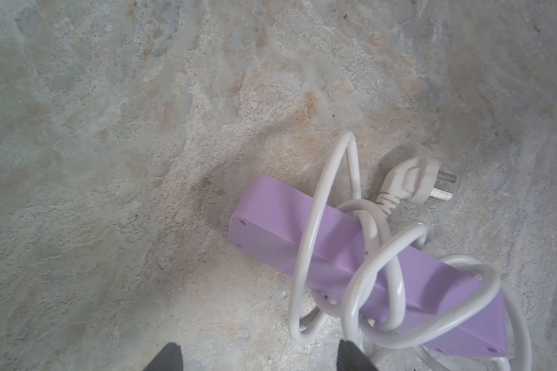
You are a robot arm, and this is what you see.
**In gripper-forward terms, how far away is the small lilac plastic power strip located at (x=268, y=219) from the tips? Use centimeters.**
around 6.0 centimeters

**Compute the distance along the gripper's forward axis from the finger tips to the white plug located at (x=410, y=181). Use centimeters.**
around 12.7 centimeters

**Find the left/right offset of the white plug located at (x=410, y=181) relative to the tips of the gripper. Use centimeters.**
right 11.8 centimeters

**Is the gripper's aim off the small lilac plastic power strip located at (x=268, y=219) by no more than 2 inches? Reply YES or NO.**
YES

